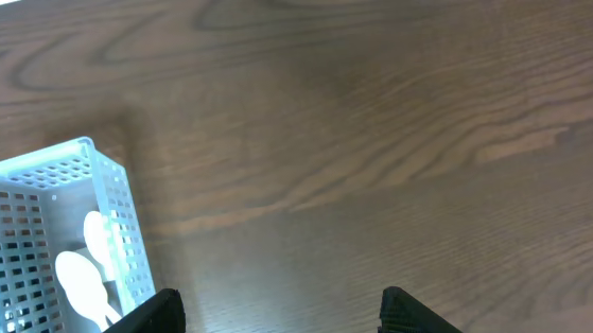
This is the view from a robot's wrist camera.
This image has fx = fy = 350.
In this image, how far are the gripper's fingertips from the white spoon located at 77,272? (in cm) Leave out the unit.
Answer:
36
What is the projected distance from the fingertips to the white basket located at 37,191 along the approach direction? (in cm) Leave out the unit.
Answer:
28
distance left right from fingers to the white basket? (in cm)
Answer:
left: 28
